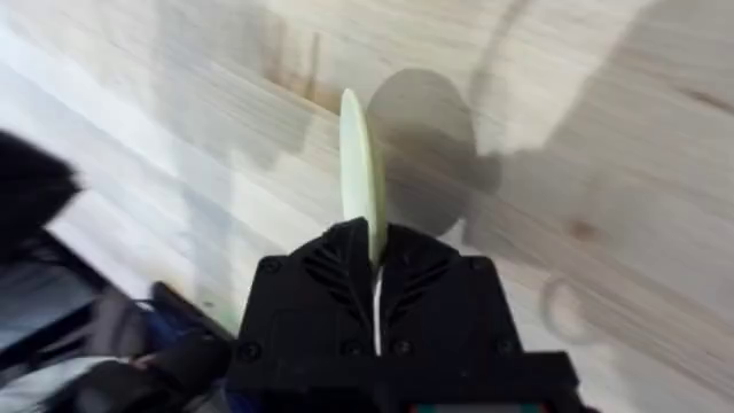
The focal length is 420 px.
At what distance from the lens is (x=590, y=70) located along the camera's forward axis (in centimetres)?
20.7

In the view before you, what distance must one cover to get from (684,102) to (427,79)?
127 millimetres

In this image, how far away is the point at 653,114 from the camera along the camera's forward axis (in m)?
0.201

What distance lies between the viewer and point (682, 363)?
0.238 meters

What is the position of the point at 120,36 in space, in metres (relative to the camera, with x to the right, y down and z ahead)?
(-0.224, -0.147, 0.375)

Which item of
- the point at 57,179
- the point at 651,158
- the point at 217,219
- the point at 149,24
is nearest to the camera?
the point at 57,179

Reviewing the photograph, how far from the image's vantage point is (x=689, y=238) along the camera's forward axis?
213 mm

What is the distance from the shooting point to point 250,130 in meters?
0.336

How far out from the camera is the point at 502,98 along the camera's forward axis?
23.2 cm

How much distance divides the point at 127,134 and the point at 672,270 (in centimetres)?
46.4

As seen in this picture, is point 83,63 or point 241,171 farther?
point 83,63

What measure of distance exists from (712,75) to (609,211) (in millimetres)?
78

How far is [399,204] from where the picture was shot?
0.292 m

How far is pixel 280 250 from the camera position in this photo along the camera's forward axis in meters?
0.371

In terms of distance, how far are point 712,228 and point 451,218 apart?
0.444 ft

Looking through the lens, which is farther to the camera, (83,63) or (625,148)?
(83,63)

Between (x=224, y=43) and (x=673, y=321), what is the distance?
1.138 feet

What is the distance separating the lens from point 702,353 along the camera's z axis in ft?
0.757

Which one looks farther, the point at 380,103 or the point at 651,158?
the point at 380,103

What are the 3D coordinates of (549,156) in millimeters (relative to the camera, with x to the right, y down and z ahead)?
(98, -24, 231)

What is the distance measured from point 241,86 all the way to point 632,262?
28.9 centimetres

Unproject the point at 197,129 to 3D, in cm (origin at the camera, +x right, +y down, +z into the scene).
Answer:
(-15.3, -6.3, 36.8)

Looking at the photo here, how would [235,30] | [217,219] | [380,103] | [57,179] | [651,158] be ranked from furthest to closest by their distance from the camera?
[217,219] → [235,30] → [380,103] → [651,158] → [57,179]
